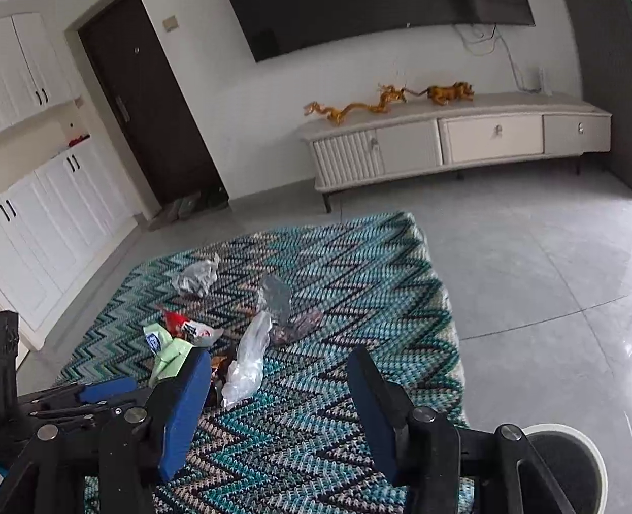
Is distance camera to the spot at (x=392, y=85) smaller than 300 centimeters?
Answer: Yes.
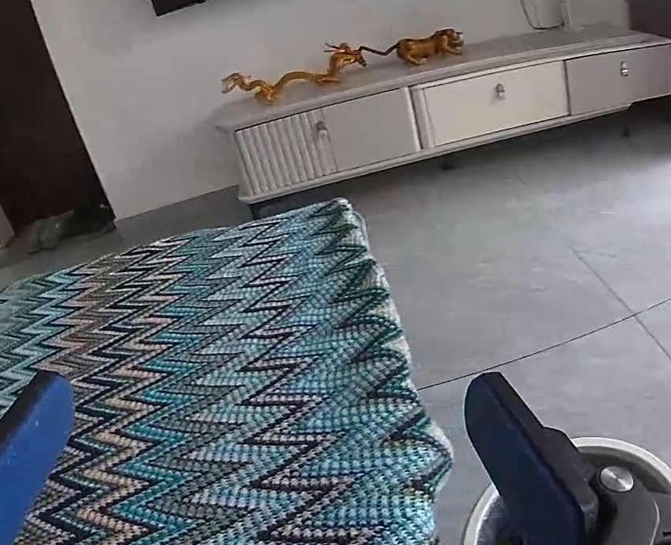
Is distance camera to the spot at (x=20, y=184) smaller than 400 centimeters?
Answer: Yes.
